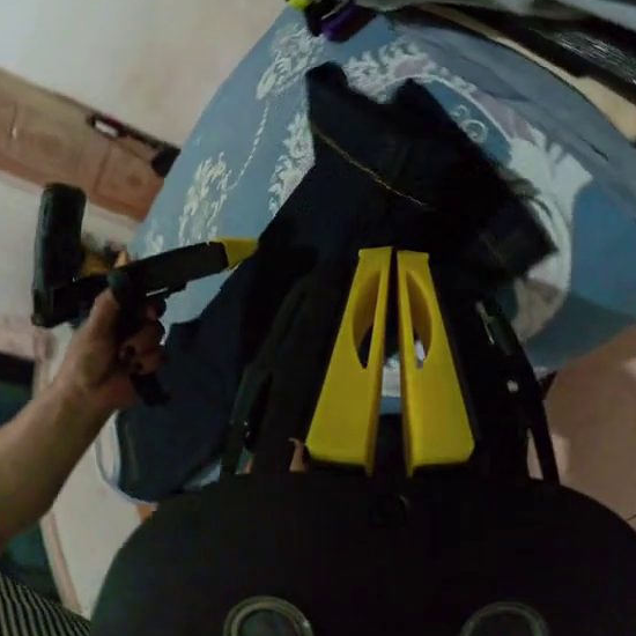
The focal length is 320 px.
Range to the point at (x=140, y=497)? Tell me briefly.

Roughly 72.8 cm.

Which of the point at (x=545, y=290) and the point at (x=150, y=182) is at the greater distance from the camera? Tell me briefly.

It would be the point at (x=150, y=182).

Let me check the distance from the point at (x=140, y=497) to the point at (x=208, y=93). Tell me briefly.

Around 242.7 cm, point to point.

